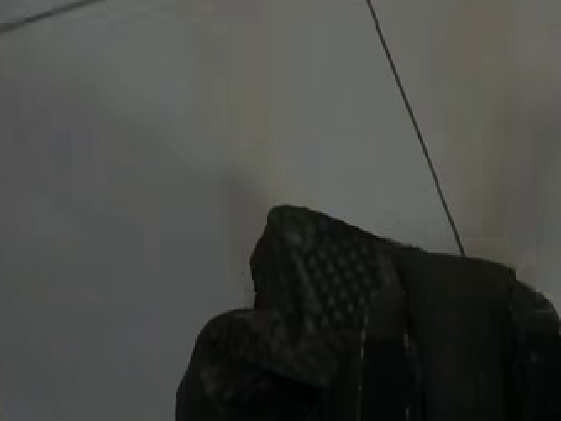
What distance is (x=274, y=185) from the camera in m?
0.580

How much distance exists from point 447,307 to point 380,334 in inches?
0.65

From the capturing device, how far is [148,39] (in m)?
0.553

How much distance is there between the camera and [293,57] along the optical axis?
1.885ft

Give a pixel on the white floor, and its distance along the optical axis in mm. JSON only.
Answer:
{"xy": [175, 111], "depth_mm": 561}

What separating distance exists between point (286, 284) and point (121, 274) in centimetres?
45.6

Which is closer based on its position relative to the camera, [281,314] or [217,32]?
[281,314]

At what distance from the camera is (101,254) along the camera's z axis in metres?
0.560

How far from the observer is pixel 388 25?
0.587 m

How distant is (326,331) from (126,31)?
0.477 meters

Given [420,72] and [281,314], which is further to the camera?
[420,72]

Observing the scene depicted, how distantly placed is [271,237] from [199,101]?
0.443 metres

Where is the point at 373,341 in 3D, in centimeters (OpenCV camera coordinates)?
(1.2, 1.7, 8.7)

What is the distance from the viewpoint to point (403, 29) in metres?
0.590

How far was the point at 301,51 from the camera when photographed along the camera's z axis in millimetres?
575

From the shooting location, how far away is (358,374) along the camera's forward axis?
8.2cm

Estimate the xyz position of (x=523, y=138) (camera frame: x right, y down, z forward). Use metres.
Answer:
(0.231, -0.069, 0.625)
